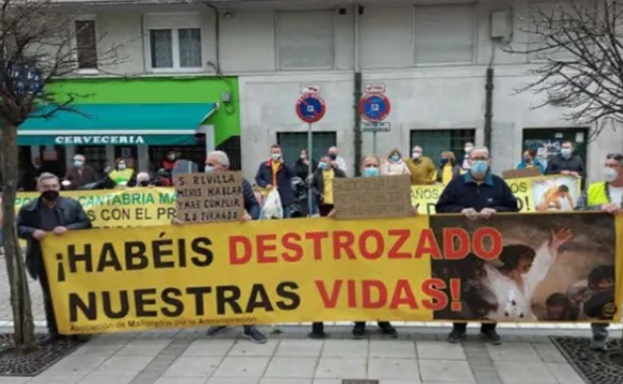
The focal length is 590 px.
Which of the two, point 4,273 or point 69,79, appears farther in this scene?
point 69,79

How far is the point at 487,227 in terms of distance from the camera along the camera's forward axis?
5.39 metres

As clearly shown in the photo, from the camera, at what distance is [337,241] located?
218 inches

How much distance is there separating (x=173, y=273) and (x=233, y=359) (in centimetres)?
103

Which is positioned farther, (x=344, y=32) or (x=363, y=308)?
(x=344, y=32)

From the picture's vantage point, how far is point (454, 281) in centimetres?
547

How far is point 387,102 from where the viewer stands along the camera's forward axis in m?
12.3

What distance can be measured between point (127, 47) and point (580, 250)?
14.3 m

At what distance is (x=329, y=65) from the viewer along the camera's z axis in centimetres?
1631

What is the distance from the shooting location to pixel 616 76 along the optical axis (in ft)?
16.4

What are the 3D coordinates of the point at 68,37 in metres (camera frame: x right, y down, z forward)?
(-2.75, -1.75, 6.64)

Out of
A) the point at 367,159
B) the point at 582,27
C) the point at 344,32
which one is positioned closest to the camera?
the point at 582,27

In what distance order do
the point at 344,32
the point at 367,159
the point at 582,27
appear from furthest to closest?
the point at 344,32, the point at 367,159, the point at 582,27

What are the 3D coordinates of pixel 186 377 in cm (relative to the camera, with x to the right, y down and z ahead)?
(-106, 157, 498)

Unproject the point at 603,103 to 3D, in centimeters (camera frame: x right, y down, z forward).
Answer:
(260, -79, 525)

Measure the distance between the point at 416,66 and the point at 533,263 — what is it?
11.5 m

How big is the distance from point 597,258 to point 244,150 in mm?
12399

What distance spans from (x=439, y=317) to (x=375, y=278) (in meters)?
0.71

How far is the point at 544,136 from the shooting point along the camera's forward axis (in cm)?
1600

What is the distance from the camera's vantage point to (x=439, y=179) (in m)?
13.9

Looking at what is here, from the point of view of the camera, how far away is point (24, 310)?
18.6 ft

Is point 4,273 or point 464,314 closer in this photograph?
point 464,314

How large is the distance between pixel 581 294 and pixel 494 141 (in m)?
11.1
